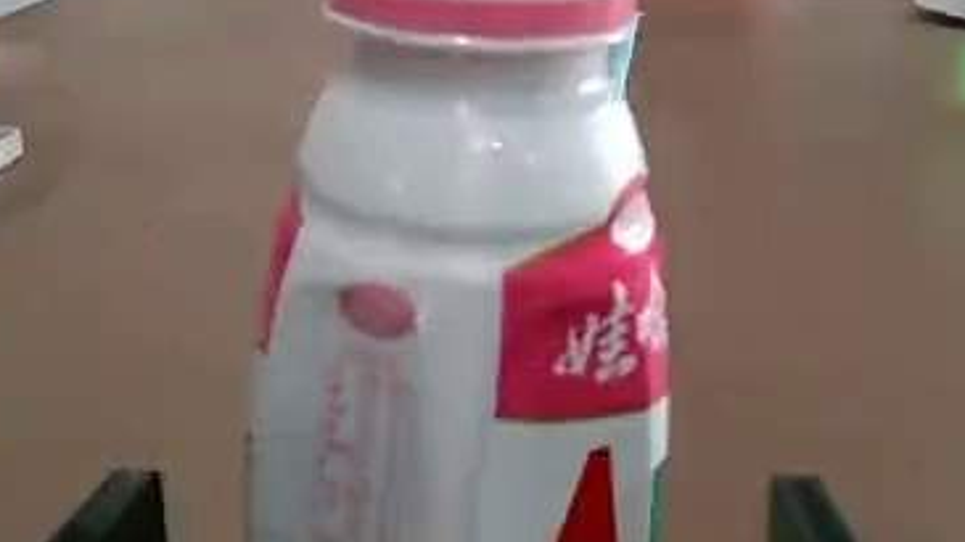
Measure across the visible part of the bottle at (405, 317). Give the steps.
Actual span ≈ 5.2 cm
Opposite edges: (263, 317), (667, 317)
Span in pixels = 667 − 263 = 404 px
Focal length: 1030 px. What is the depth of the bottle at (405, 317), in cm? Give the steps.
Depth = focal length × actual span / span in pixels = 1030 × 5.2 / 404 = 13.3 cm
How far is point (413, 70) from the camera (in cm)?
12.1
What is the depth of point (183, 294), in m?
0.434
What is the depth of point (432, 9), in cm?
11.8
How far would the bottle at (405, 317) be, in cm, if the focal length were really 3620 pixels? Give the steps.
Depth = focal length × actual span / span in pixels = 3620 × 5.2 / 404 = 46.6 cm
